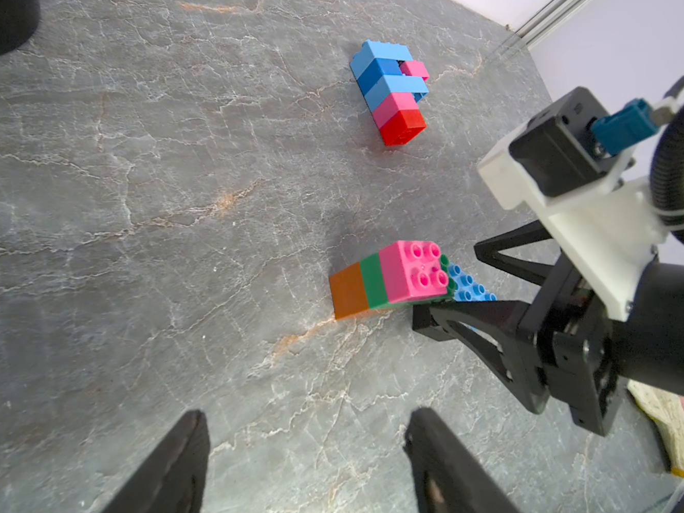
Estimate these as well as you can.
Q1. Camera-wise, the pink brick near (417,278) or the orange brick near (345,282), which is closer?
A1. The pink brick is in front.

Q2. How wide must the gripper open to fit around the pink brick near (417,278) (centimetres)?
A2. Close to 3.5 centimetres.

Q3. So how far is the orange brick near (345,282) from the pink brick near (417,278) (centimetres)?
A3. About 6.2 centimetres apart.

